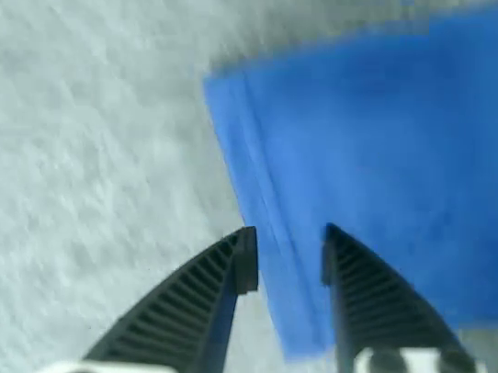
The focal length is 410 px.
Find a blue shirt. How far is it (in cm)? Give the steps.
Pixel: (401, 176)
Endpoints: (386, 27), (442, 314)
Size in the image = √((442 - 386)² + (314 - 27)²) = 292 px
Actual size ≈ 13.6 cm
Distance from the camera = focal length · actual size / size in the image = 410 · 13.6 / 292 = 19.1 cm
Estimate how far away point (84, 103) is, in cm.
18.8
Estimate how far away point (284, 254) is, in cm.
19.9
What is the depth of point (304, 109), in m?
0.182
